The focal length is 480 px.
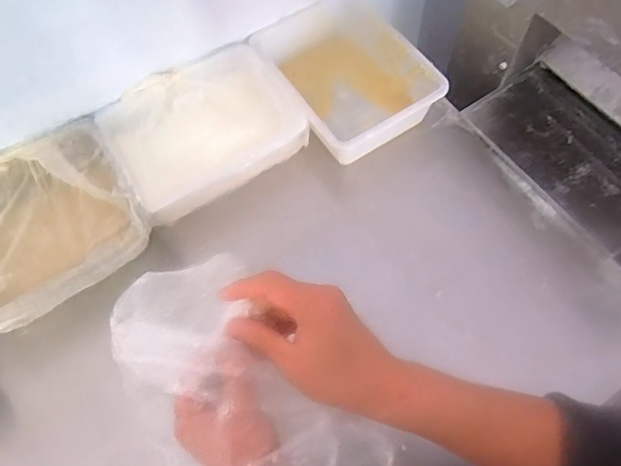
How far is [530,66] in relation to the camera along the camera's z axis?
917 millimetres

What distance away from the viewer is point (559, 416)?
37.6 centimetres

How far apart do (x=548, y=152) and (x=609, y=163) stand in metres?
0.127

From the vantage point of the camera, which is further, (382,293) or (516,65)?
(516,65)

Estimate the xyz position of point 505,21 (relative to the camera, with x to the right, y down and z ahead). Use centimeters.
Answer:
(33.0, -36.0, 81.9)

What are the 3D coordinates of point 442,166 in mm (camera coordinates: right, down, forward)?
(231, -117, 846)

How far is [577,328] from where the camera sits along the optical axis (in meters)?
0.750

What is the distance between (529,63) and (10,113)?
2.994 feet

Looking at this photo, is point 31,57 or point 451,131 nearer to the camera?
point 31,57

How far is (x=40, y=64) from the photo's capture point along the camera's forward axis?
2.517 feet

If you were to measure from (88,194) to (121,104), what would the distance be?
176 millimetres

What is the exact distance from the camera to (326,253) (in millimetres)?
779

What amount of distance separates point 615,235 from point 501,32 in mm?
391

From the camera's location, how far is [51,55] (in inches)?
30.32

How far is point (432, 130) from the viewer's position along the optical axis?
2.911 feet

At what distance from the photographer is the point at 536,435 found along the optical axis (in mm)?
367

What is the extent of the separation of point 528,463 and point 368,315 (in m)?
0.399

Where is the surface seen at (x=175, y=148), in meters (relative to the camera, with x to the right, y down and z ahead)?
(-0.234, -0.146, 0.827)

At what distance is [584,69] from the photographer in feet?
2.805

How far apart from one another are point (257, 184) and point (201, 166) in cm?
10.1

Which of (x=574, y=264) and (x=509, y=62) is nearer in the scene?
(x=574, y=264)
